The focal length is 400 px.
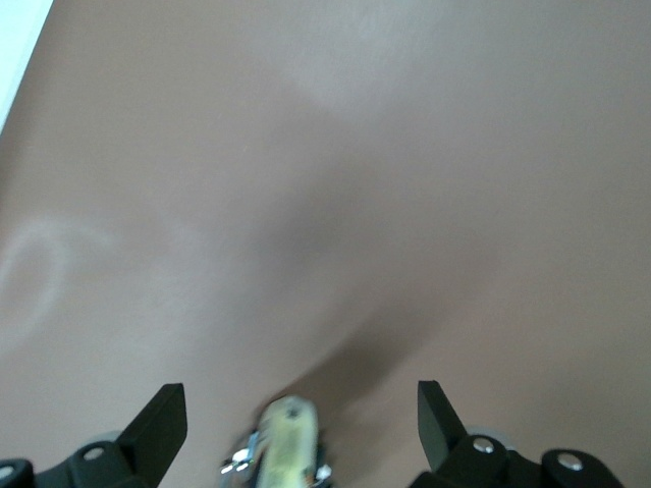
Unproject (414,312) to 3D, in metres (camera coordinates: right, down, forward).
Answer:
(0.111, 0.086, 0.493)

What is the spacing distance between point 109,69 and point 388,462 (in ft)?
2.051

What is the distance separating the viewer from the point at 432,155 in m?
0.424

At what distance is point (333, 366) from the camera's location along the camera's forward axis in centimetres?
52.7

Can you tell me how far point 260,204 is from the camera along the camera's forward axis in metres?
0.452

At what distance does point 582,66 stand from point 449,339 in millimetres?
336

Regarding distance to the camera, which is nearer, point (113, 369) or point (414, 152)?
point (414, 152)

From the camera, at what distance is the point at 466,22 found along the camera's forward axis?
378 mm

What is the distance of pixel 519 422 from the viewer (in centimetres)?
54.7

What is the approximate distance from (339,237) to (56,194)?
0.333 meters

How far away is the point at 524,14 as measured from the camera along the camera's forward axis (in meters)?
0.373

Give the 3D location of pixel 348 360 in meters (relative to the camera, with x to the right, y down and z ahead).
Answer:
(0.031, 0.154, 0.523)

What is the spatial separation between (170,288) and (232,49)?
29.0cm

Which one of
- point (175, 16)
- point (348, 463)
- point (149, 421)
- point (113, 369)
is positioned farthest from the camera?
point (348, 463)

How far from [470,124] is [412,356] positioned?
0.295 m

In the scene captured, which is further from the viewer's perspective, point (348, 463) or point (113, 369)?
point (348, 463)

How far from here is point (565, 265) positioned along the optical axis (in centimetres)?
46.2

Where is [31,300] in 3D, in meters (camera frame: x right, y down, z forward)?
(-0.382, 0.073, 0.508)

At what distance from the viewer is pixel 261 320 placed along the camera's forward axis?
1.662 ft

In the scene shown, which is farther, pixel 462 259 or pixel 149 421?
pixel 462 259

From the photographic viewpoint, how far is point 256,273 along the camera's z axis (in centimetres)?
48.3

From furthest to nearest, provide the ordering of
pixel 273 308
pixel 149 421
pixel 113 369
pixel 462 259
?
pixel 113 369, pixel 273 308, pixel 462 259, pixel 149 421

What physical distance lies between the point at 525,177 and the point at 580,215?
0.081m
